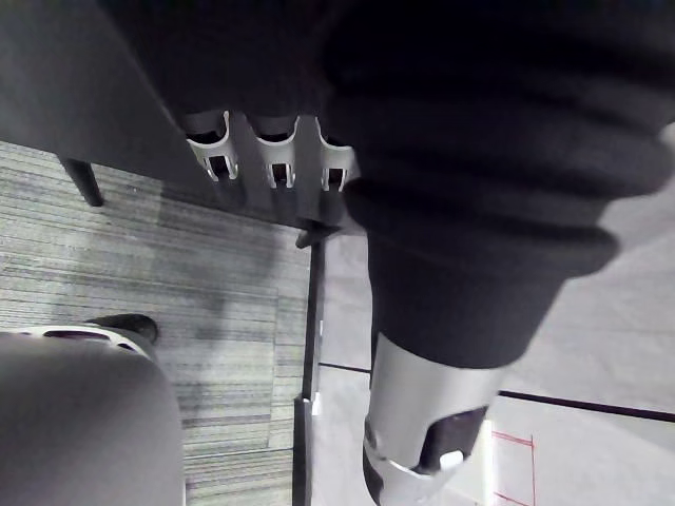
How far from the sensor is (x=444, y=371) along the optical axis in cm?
7.5

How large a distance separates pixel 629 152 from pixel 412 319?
4.6cm

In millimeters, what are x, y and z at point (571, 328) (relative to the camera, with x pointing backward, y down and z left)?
(-268, 54, -190)

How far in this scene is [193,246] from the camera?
0.609 meters

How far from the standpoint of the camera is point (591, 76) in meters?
0.040

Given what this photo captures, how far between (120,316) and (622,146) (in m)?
0.596

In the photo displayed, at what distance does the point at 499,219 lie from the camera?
0.175 feet

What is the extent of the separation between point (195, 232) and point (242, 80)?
61.0cm

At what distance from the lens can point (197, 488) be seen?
556 mm

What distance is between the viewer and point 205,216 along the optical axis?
0.628 metres

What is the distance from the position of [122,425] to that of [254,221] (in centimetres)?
58.7

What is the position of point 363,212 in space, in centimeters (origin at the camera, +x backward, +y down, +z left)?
(-6.6, -1.1, -0.4)

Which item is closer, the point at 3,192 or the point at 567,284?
the point at 567,284

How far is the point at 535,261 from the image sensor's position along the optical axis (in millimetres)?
55

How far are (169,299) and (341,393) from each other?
1.154 ft

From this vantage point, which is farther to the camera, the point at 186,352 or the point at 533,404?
the point at 186,352

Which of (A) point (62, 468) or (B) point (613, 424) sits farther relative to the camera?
(B) point (613, 424)

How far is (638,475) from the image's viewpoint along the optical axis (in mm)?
216

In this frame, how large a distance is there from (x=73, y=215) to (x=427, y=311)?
25.84 inches

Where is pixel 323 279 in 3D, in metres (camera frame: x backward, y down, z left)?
(-0.695, 0.036, 0.048)

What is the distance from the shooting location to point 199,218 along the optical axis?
0.623m

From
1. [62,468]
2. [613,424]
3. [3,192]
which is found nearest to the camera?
[62,468]

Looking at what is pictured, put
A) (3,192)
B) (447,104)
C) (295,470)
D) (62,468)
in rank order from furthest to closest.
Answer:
(295,470) > (3,192) > (62,468) > (447,104)
